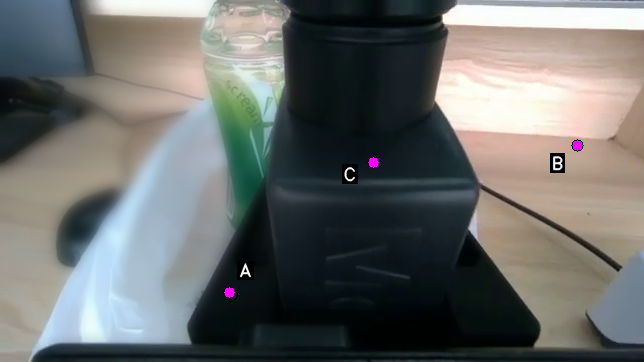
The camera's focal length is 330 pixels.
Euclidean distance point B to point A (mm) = 561
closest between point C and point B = point C
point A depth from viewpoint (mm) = 74
